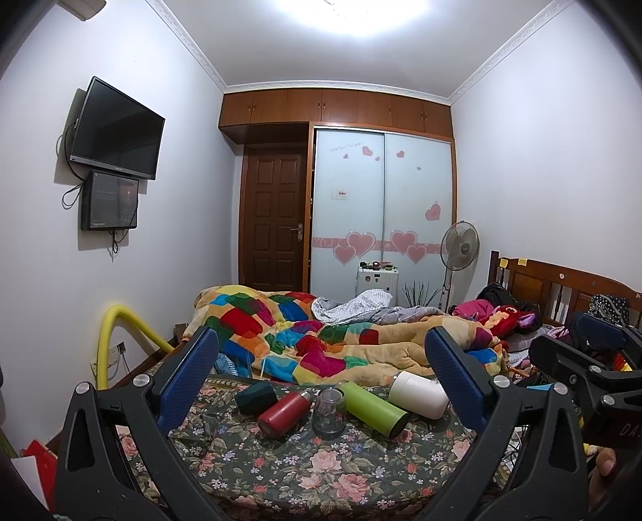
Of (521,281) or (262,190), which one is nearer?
(521,281)

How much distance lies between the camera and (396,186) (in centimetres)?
234.1

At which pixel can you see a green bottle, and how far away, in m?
(375, 409), 0.424 m

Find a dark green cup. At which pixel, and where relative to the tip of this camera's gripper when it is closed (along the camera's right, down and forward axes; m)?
(256, 396), offset (-0.141, 0.261, 0.324)

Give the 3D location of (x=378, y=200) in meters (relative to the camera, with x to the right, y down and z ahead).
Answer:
(0.561, -0.575, 2.369)

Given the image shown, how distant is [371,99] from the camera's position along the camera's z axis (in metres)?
2.211

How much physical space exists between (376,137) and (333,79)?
807 millimetres

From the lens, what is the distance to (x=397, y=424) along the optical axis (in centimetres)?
38.3

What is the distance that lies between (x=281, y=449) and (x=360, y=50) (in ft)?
8.360

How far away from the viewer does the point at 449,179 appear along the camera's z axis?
230.8 cm

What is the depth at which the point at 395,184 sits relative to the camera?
2339mm

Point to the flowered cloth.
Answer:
(321, 473)

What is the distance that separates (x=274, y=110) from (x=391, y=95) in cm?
127.4

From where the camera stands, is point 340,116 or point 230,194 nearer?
point 340,116

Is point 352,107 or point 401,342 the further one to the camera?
point 352,107

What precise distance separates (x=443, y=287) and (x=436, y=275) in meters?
0.314

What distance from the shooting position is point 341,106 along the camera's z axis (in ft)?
7.313

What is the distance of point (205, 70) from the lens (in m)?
1.669

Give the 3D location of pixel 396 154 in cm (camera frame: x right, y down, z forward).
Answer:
(76.0, -106.7, 230.0)

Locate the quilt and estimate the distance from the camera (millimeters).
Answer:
[305, 340], 943 millimeters

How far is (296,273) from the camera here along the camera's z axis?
3074 millimetres

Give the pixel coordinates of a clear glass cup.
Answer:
(330, 411)

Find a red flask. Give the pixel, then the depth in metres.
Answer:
(284, 413), 0.417 metres
